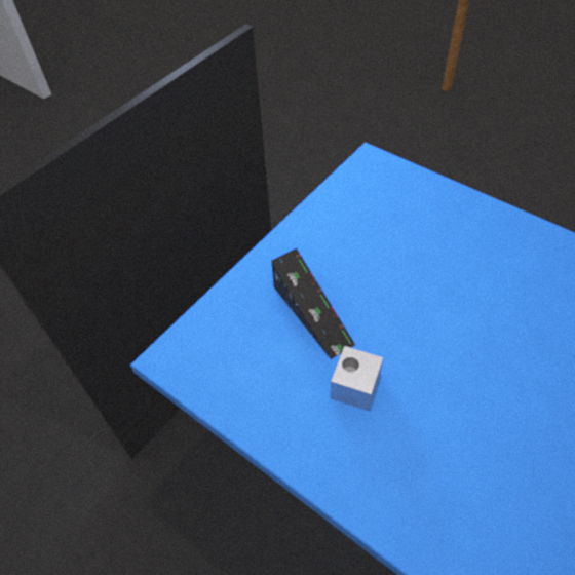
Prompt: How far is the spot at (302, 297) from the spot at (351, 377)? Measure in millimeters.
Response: 179

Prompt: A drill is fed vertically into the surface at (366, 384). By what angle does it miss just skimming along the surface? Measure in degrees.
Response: 90

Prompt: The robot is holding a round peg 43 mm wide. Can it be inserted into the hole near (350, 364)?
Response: nope

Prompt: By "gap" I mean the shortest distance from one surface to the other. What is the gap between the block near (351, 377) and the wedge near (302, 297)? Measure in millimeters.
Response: 18

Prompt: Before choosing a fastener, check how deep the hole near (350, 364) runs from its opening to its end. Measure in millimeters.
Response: 30

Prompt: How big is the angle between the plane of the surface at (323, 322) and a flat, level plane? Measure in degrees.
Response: 23

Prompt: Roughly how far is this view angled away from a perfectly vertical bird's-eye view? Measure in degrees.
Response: 38

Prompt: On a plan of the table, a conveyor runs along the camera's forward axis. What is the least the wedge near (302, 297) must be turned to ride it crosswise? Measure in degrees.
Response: 58

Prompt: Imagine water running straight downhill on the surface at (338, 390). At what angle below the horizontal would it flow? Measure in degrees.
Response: 90

